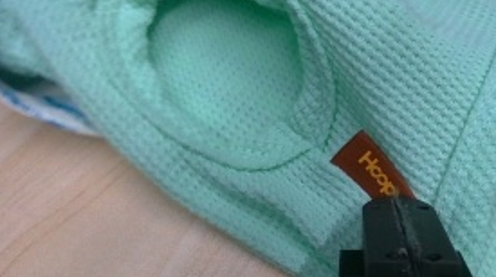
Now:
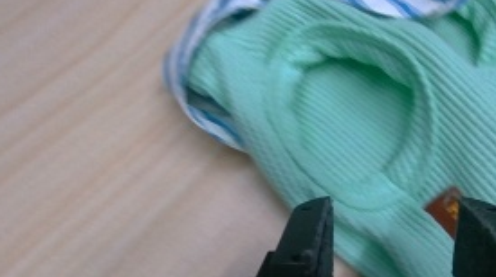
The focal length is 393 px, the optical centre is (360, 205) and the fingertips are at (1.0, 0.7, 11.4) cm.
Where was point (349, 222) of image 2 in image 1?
[238, 188]
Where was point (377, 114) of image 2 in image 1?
[266, 51]
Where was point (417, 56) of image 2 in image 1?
out of view
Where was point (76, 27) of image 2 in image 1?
out of view
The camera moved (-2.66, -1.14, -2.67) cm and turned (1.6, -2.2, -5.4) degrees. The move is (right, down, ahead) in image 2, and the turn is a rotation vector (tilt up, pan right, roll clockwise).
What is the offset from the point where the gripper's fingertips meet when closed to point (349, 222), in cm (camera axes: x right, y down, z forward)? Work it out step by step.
Match in image 1: (238, 188)
Lens distortion: small
With the camera's turn undone = (238, 188) rotated by (-1.6, 2.2, 5.4) degrees = (256, 189)
Parallax in x = 256 - 349 = -93 px
Pixels from centre = 256 - 360 = -104 px
Depth = (focal length · move right - pixels from centre · move ahead) / parallax = (393 · (-2.66) - (-104) · (-2.67)) / (-93) = (-1045.38 - 277.68) / (-93) = -1323.06 / (-93) = 14.2 cm
Right of the camera = (x - centre x) · depth / focal length = (349 - 360) · 14.2 / 393 = -0.4 cm
Down from the camera = (y - centre y) · depth / focal length = (222 - 205) · 14.2 / 393 = 0.6 cm
From the fingertips = (right, down, depth) - fingertips = (-0.4, 0.6, 14.2) - (1.0, 0.7, 11.4) = (-1.4, -0.1, 2.8) cm
Between the fingers? no
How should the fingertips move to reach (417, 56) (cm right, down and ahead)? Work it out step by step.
Match in image 1: out of view, so can't triangulate
Depth by eye ≈ 15.1 cm
Right of the camera = (x - centre x) · depth / focal length = (417 - 360) · 15.1 / 393 = 2.2 cm
Down from the camera = (y - centre y) · depth / focal length = (56 - 205) · 15.1 / 393 = -5.7 cm
From the fingertips = (right, down, depth) - fingertips = (2.2, -5.7, 15.1) - (1.0, 0.7, 11.4) = (1.2, -6.4, 3.7) cm
Between the fingers? no
